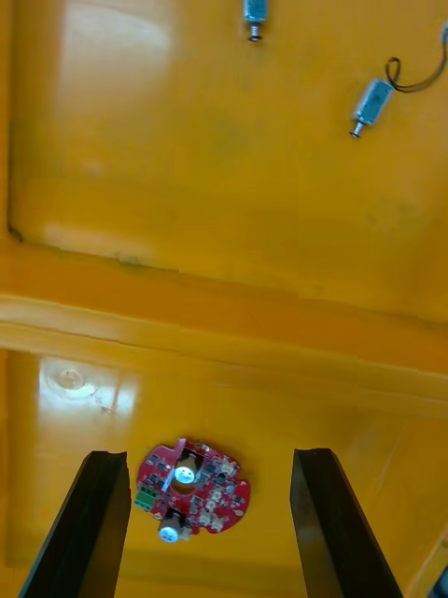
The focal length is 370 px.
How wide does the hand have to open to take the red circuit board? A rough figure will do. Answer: 4 inches
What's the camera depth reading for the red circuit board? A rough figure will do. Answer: 11 inches
